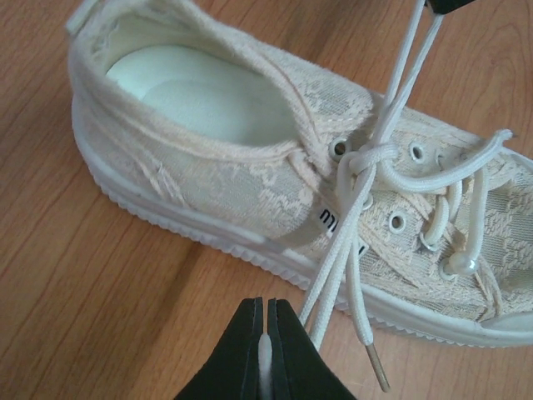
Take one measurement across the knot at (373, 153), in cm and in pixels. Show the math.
True size ≈ 1.7 cm
Edge pixels: (349, 164), (394, 145)
Size in pixels = sqrt((394 - 349)^2 + (164 - 145)^2) = 49 px
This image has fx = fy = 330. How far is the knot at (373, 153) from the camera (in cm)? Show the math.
Distance from the camera = focal length * true size / size in pixels = 330 * 1.7 / 49 = 11.4 cm
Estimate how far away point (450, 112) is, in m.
0.20
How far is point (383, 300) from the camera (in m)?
0.13
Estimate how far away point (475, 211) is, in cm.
12.6
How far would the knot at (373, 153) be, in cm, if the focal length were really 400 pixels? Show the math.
Distance from the camera = focal length * true size / size in pixels = 400 * 1.7 / 49 = 13.9 cm
